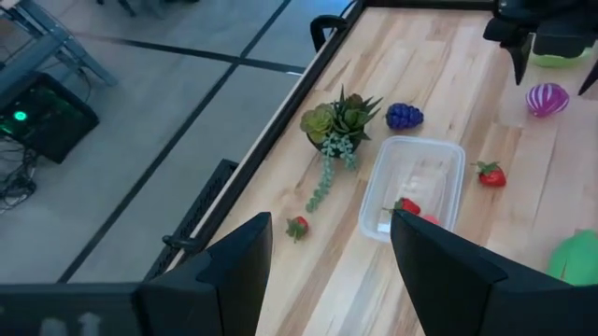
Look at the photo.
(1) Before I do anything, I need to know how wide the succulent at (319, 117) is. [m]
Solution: Approximately 0.059 meters
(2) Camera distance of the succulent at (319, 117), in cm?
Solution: Approximately 51.3 centimeters
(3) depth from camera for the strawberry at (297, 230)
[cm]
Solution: Approximately 47.8 centimeters
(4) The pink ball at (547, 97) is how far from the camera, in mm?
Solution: Approximately 454 millimeters
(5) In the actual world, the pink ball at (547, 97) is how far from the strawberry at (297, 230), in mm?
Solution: Approximately 431 millimeters
